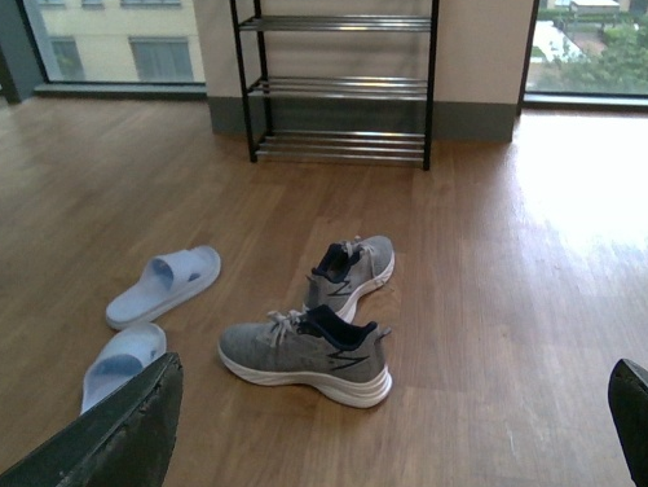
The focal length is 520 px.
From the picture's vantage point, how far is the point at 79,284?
99.2 centimetres

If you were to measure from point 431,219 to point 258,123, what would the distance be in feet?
2.285

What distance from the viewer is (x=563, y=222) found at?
3.730 ft

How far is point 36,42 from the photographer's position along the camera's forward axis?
2.054 metres

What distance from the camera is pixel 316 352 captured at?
2.322 ft

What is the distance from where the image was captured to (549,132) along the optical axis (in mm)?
1610

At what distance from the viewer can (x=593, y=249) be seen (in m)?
1.039

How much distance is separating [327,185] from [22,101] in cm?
138.2

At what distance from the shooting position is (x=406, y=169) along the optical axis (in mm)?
1403

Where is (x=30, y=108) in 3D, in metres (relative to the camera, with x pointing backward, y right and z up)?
(-1.910, -1.049, 0.484)

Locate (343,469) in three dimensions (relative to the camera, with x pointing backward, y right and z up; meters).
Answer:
(-0.638, 0.025, -0.284)

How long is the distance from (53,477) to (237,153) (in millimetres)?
1487

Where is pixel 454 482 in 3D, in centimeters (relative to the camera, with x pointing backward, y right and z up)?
(-61.1, 16.0, -29.1)

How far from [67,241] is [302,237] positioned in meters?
0.494

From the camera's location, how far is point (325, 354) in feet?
2.308

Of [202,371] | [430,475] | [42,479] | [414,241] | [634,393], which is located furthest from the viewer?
[414,241]

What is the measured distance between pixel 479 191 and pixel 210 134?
85.9cm

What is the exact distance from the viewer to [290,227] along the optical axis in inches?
45.15

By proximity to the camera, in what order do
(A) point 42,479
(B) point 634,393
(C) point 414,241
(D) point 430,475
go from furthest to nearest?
(C) point 414,241, (D) point 430,475, (B) point 634,393, (A) point 42,479

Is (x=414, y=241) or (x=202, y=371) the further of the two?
(x=414, y=241)

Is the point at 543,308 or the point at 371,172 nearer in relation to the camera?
the point at 543,308

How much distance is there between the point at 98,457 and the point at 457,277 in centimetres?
93.8

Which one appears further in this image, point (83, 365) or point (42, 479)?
point (83, 365)
